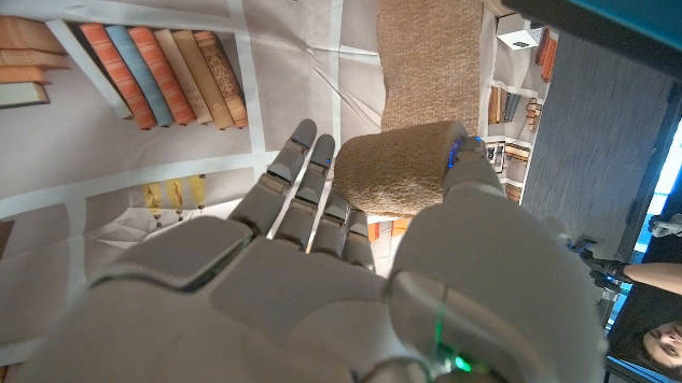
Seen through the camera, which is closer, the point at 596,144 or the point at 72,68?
the point at 72,68

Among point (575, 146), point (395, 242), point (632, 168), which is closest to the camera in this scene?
point (395, 242)

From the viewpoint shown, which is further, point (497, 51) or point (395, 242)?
point (497, 51)

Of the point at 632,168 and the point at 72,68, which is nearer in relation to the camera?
the point at 72,68

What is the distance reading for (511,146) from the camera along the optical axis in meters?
0.895

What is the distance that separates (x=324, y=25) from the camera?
15.00 inches

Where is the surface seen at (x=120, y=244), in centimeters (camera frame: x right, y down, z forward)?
(-23.9, 5.4, 26.4)

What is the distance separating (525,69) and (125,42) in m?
1.025

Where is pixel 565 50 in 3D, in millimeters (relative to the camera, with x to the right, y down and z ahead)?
(1398, -814, 1481)

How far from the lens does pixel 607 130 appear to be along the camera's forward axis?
1372 millimetres

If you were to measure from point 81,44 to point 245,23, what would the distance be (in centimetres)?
16.3

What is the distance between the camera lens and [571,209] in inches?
59.01

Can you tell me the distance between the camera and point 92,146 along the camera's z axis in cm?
26.2

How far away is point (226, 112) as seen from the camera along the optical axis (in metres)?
0.307

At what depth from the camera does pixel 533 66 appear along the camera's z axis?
810 millimetres

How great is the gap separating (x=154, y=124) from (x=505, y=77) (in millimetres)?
942

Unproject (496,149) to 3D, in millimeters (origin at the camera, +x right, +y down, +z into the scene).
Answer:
(529, -133, 806)

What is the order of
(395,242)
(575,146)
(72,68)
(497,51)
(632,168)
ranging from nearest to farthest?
1. (72,68)
2. (395,242)
3. (497,51)
4. (632,168)
5. (575,146)

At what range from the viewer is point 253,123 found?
326 mm

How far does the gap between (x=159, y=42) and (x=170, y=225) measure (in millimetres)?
192

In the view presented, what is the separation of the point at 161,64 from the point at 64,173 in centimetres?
14.5

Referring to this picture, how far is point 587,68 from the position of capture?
1416 millimetres

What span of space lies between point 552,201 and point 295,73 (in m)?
1.929
